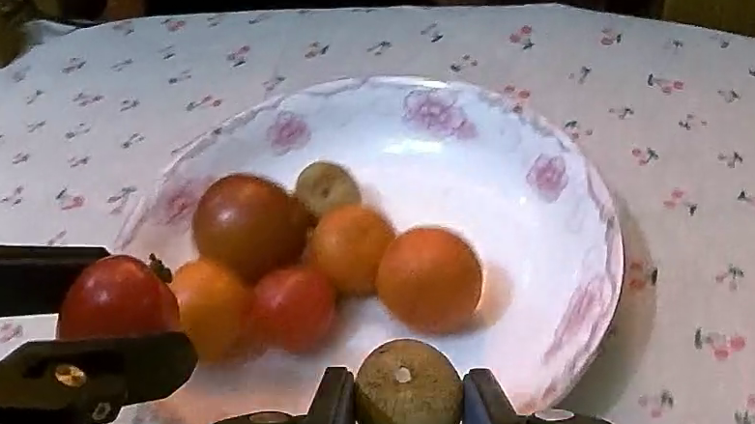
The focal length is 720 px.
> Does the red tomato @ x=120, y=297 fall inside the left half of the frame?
Yes
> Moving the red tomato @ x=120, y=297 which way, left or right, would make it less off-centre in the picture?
Right
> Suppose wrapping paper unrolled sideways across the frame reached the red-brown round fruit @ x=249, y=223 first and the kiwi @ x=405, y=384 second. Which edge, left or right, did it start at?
Left
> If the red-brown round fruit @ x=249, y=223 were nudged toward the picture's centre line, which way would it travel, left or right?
Right
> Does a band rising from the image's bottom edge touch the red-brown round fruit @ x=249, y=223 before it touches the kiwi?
No
